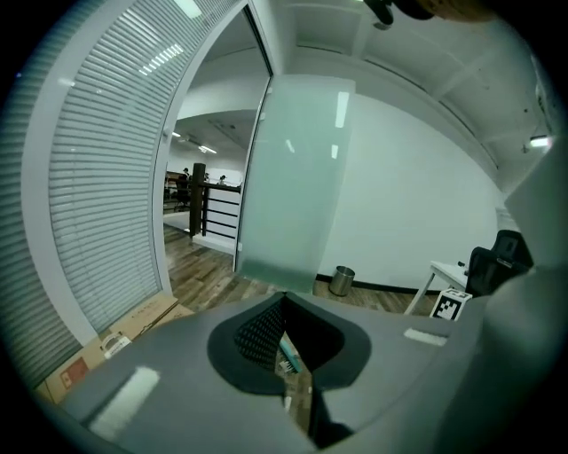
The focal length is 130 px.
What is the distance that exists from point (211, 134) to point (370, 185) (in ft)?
10.466

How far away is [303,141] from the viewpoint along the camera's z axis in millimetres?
1118

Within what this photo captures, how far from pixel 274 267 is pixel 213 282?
665 millimetres

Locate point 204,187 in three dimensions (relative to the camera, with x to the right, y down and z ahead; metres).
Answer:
(-1.253, -0.634, 1.906)

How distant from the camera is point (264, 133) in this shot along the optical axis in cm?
117.7

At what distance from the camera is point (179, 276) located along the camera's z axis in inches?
45.58

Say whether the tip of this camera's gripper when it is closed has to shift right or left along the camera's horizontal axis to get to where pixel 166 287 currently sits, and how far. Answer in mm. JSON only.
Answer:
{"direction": "left", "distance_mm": 608}

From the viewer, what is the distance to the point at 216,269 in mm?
1461

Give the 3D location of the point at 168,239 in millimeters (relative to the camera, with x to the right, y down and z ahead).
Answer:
(-1889, 211, 1791)

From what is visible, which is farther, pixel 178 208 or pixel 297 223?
pixel 178 208

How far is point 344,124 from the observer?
1014mm

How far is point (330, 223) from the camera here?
1.219 metres

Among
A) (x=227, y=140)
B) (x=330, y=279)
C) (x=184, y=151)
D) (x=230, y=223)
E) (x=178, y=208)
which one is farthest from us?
(x=178, y=208)

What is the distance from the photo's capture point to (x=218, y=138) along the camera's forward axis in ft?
7.698

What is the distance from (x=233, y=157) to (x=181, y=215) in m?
2.132

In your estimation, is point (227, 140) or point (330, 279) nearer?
point (330, 279)

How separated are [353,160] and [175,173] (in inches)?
170.78

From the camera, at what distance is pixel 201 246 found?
1.889 m

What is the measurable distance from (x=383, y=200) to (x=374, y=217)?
0.764 feet

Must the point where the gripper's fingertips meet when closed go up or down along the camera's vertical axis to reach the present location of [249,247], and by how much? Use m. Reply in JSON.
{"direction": "down", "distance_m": 0.172}

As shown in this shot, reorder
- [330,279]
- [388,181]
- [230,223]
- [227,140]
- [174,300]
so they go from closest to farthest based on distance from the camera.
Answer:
[174,300] < [388,181] < [330,279] < [230,223] < [227,140]

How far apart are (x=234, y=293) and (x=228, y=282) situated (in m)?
0.177

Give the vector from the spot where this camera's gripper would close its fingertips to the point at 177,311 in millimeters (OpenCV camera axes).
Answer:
(-443, 298, 301)

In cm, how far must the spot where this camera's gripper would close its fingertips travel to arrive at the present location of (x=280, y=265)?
129.9

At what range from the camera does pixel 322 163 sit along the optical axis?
1.132 m

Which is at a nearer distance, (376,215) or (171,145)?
(376,215)

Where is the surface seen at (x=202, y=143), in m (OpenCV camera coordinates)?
(-1.827, -1.917, 2.471)
